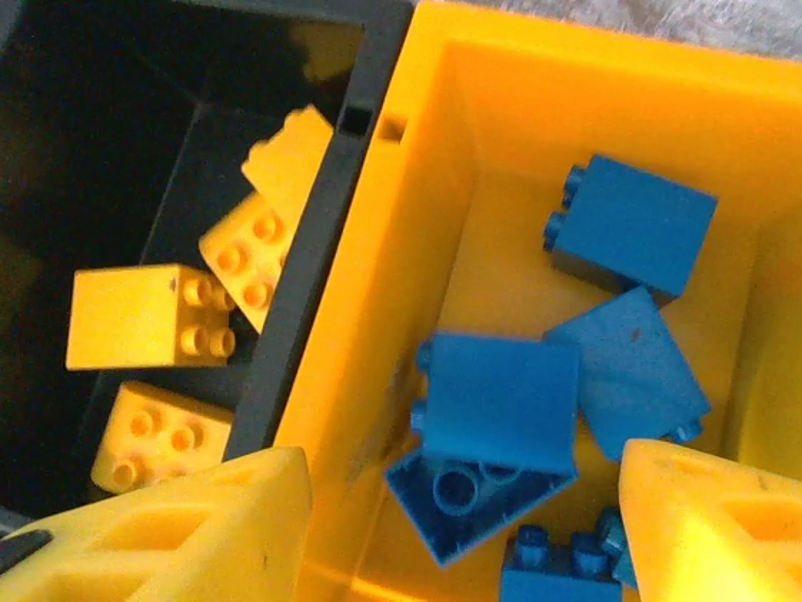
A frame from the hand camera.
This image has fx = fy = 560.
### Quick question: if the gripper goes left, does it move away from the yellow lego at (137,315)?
nope

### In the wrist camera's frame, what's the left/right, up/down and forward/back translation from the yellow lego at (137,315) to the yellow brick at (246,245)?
right by 0.030 meters, up by 0.023 meters, forward by 0.012 meters

